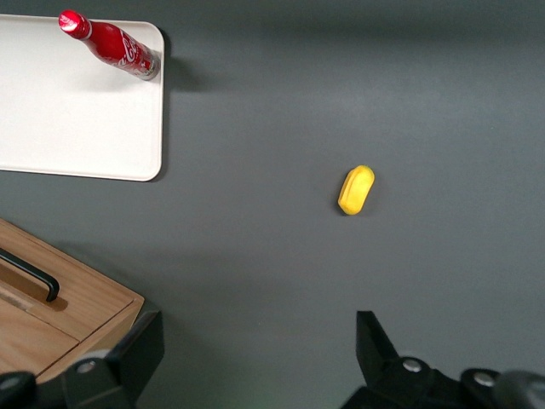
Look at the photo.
- Check whether point <476, 106> lies at a greater depth than point <88, 259>. Reply YES or NO.
- NO
- how far is point <102, 358> from point <8, 148> in real life
- 67.6 cm
- Tell me the distance from the camera to point <203, 116>.
- 56.8 cm
